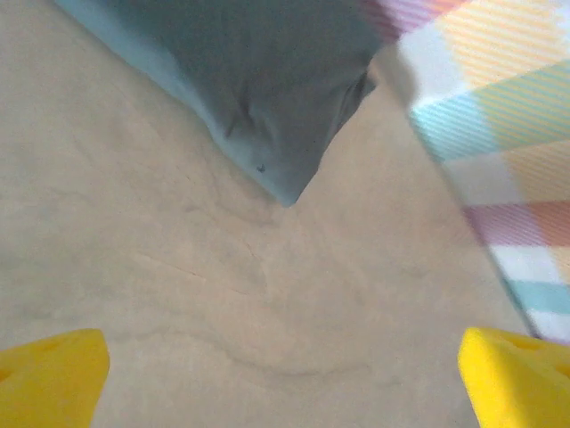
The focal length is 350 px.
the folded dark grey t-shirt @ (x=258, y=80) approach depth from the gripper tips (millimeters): 221
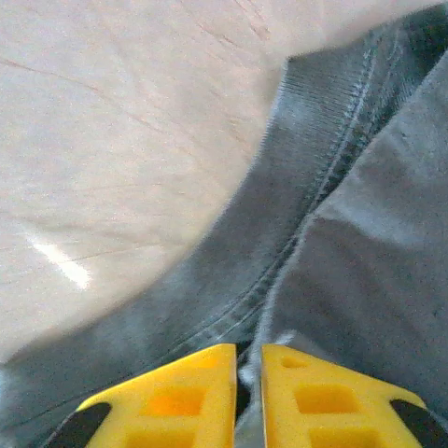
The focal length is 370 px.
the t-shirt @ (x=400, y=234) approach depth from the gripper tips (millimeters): 46
